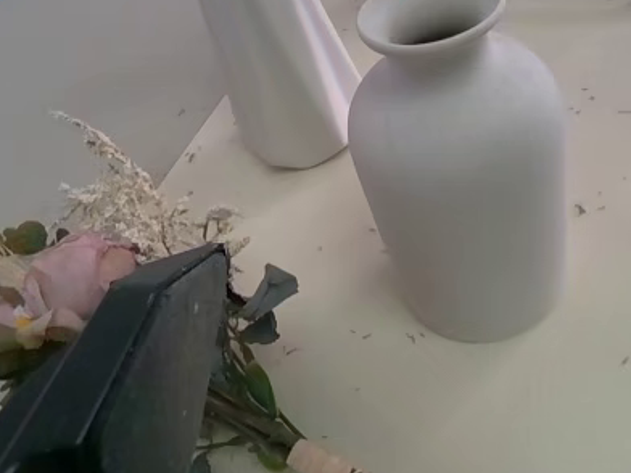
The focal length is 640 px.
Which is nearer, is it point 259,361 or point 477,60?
point 477,60

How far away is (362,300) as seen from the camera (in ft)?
0.994

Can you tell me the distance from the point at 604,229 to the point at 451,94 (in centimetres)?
13.8

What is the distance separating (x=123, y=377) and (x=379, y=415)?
0.210 m

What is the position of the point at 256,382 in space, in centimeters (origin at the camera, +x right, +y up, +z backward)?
(-2.2, -5.7, -24.9)

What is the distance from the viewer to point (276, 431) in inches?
9.74

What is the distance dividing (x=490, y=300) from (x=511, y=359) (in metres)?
0.036

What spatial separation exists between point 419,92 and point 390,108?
0.012 meters

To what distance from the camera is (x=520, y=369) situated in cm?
25.5

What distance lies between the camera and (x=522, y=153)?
0.203 metres

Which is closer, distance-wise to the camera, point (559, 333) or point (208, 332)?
point (208, 332)

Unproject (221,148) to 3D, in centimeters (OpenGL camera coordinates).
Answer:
(-6.0, 5.7, -41.9)

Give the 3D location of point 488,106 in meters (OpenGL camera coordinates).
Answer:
(0.055, 0.041, -0.195)

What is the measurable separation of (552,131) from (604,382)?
10.5cm

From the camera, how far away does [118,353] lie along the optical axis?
71 millimetres

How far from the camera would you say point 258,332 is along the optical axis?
24.8cm

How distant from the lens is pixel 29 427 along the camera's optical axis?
64 mm

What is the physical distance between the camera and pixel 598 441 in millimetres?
228

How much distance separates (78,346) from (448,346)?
220 millimetres

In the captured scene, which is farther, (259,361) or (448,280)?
(259,361)

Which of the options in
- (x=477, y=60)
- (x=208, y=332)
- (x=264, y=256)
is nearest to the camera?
(x=208, y=332)

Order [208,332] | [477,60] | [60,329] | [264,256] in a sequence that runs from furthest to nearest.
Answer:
[264,256], [60,329], [477,60], [208,332]

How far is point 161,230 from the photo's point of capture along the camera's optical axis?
28.4 centimetres
